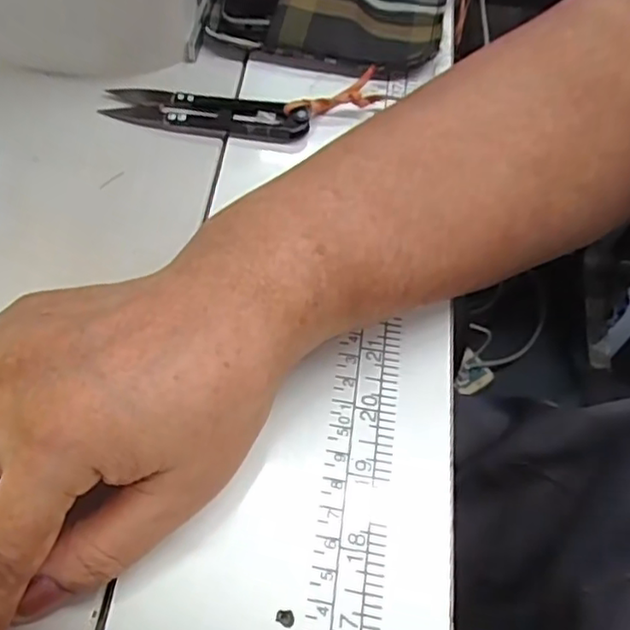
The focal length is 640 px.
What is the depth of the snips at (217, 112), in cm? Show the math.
Endpoints: (99, 110), (308, 131)
Physical span ≈ 10.3 cm
Span in pixels = √((308 - 99)² + (131 - 110)²) = 210 px
Distance = focal length × physical span / span in pixels = 640 × 10.3 / 210 = 31.4 cm
